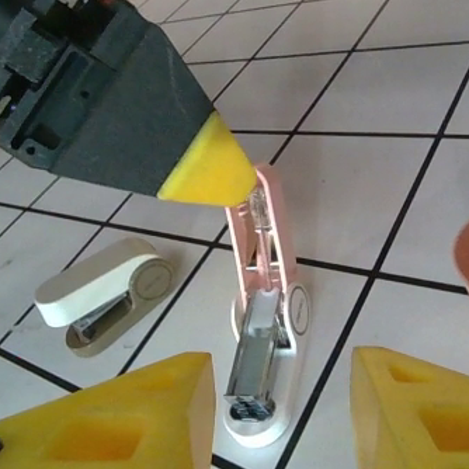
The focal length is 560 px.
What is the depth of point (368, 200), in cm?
29.5
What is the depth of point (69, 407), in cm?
7.1
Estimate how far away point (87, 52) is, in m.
0.19
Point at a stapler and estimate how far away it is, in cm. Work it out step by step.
Pixel: (101, 295)
Opposite edges: (61, 326), (155, 250)
Span in the image = sqrt((155 - 61)**2 + (326 - 250)**2) = 121 px
True span ~ 5.8 cm
Distance from the camera = focal length * true span / span in the image = 560 * 5.8 / 121 = 26.8 cm
